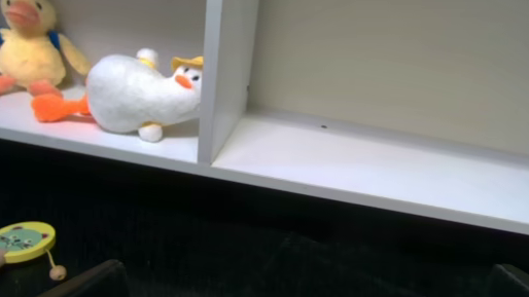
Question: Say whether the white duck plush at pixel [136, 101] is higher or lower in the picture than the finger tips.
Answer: Higher

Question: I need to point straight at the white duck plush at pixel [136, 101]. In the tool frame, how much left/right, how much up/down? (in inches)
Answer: left 5.8, down 0.8

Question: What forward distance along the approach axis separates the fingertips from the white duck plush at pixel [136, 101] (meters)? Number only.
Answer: 0.230

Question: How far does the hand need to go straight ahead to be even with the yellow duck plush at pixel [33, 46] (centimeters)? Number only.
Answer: 32.0

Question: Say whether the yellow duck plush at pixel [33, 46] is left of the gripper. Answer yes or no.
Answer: Yes

